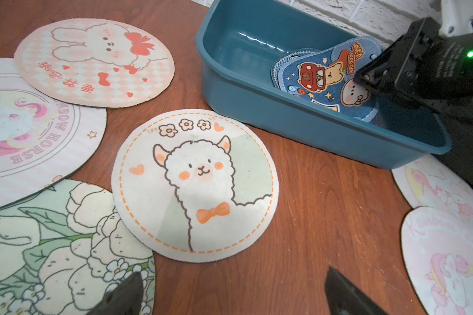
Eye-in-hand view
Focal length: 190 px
Looking down the gripper's axis, the fingertips are behind the unicorn coaster at pixel (456, 272) by 3.6 inches.
Seen from the wrist camera, the unicorn coaster at pixel (456, 272) is offset from the fingertips by 10.9 inches to the right.
The sideways correction needed to align the end effector with the alpaca coaster at pixel (194, 181) is 1.7 inches to the left.
The forward offset of the alpaca coaster at pixel (194, 181) from the gripper's fingertips along the gripper's pointing direction is 4.3 inches.
